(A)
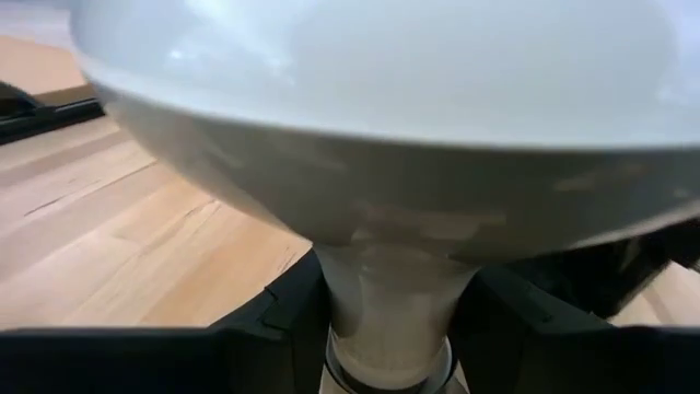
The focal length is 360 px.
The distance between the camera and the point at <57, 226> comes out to 10.1 in.
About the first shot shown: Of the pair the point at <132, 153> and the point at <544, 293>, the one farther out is the point at <132, 153>.
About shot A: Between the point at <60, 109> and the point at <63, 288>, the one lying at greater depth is the point at <60, 109>.
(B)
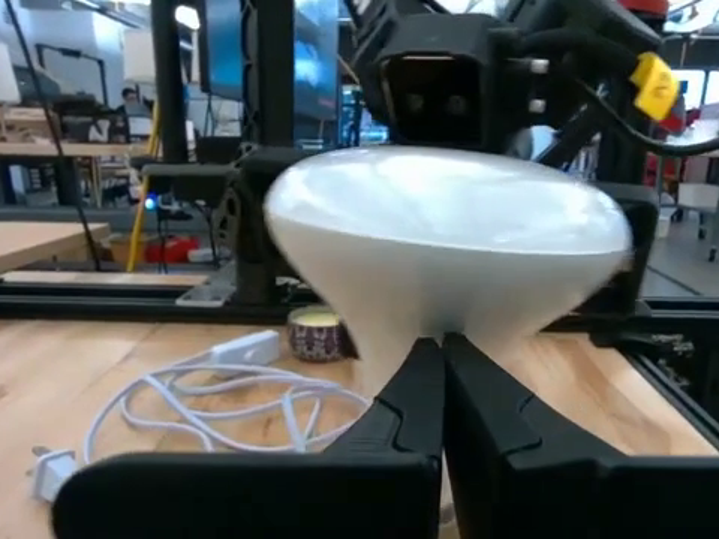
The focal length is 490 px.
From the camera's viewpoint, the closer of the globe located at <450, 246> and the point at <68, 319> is the globe located at <450, 246>.
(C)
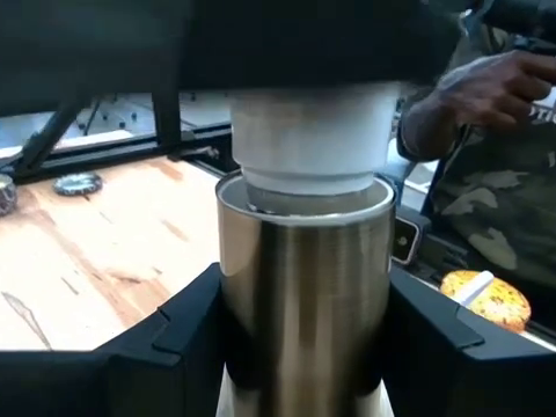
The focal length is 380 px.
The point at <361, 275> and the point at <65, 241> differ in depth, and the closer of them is the point at <361, 275>.
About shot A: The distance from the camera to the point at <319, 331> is 3.2 in.
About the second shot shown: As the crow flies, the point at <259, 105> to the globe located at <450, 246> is 16.5 in.
